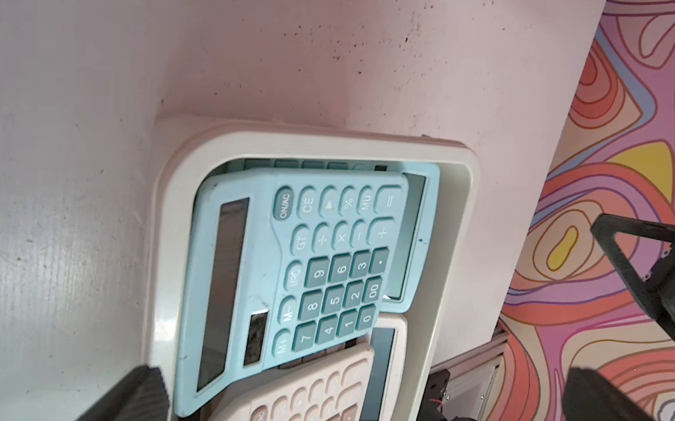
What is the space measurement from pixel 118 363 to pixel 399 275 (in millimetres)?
231

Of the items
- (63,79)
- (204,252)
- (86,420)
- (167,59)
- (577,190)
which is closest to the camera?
(86,420)

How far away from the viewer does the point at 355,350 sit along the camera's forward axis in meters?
0.299

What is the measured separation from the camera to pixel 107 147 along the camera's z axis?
0.271 metres

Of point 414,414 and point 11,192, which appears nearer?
point 11,192

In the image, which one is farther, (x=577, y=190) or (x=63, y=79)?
(x=577, y=190)

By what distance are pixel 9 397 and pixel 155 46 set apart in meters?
0.245

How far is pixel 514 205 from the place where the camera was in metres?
0.615

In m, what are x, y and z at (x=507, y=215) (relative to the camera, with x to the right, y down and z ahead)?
(0.288, 0.007, 0.612)

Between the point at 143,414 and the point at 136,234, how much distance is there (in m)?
0.235

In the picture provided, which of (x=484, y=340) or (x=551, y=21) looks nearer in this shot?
(x=551, y=21)

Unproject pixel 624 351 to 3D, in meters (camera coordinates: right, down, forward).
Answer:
(0.494, 0.227, 0.616)

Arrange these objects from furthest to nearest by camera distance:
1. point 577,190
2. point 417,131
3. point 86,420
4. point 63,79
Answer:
point 577,190 → point 417,131 → point 63,79 → point 86,420

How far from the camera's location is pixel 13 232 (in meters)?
0.263

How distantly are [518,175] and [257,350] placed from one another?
50.8 centimetres

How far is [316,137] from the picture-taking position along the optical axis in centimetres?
18.5

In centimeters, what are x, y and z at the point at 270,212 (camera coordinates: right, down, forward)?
(-3.3, 0.0, 20.7)

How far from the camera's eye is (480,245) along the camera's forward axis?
595mm

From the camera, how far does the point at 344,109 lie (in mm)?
359

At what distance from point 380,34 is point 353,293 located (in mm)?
229

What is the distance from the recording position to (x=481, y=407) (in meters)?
0.831

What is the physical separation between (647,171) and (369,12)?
56.4 cm

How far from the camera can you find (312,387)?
0.903 feet
